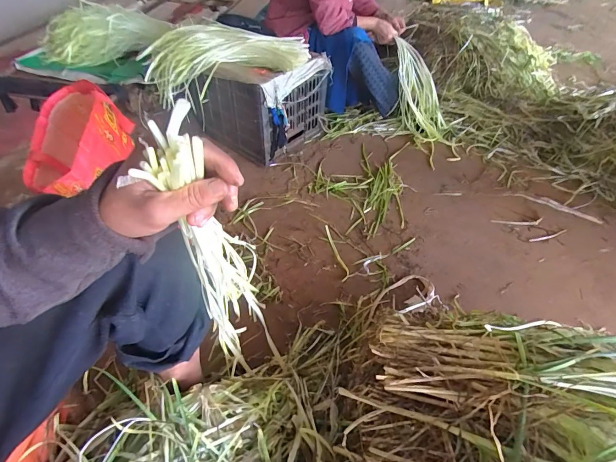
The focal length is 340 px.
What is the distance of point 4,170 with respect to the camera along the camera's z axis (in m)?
1.153

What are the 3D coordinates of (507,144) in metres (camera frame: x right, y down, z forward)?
(0.782, -0.339, 1.328)

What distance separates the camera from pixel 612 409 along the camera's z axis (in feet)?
1.263

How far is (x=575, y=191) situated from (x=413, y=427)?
1.152 metres

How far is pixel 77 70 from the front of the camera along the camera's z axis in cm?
119.3

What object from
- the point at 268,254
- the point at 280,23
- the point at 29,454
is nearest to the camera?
the point at 29,454

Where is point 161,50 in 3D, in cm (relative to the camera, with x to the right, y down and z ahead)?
(-45.8, -56.7, 106.3)

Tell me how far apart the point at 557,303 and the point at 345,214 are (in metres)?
0.600

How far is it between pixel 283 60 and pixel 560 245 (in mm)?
996

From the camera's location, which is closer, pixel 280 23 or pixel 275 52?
pixel 275 52

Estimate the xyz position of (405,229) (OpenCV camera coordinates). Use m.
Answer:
(0.293, -0.006, 1.018)

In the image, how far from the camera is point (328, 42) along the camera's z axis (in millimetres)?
1172

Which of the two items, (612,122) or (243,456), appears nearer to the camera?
(243,456)

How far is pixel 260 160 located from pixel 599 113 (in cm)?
129.9

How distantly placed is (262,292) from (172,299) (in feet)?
1.463

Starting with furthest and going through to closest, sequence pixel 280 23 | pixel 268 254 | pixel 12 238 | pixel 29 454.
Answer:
pixel 280 23, pixel 268 254, pixel 29 454, pixel 12 238

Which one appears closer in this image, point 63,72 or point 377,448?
point 377,448

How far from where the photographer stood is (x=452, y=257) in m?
0.951

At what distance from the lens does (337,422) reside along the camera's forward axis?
0.555m

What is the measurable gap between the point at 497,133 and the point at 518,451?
1.257 metres

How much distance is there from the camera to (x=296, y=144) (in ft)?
4.129

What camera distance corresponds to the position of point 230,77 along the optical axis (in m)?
1.046

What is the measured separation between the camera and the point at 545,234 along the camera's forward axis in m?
1.036
